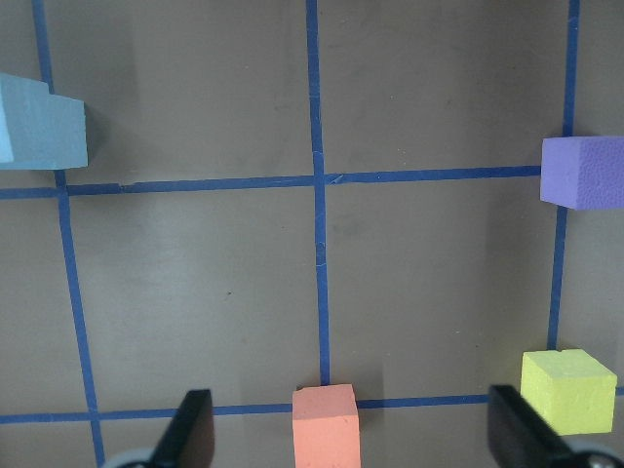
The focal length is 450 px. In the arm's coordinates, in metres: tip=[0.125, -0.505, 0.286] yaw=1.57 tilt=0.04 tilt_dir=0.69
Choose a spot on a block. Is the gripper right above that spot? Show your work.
Block: at (566, 385)
Where the gripper would land: (321, 255)
Gap right in the image ≈ 0.218 m
Gap up in the image ≈ -0.117 m
Image right, in the arm's axes = (cos(yaw), sin(yaw)) = (cos(1.57), sin(1.57)) = (0.001, 1.000)
Image up, in the arm's axes = (-sin(yaw), cos(yaw)) = (-1.000, 0.001)
Move = gap right * image right + gap up * image up = 0.218 * (0.001, 1.000) + (-0.117) * (-1.000, 0.001) = (0.117, 0.218) m
New position = tip + move = (0.125, -0.505) + (0.117, 0.218) = (0.242, -0.287) m
Length of the move = sqrt(0.117^2 + 0.218^2) = 0.247 m
Lined up (within 0.02 m)? 0.247 >= 0.02, so no
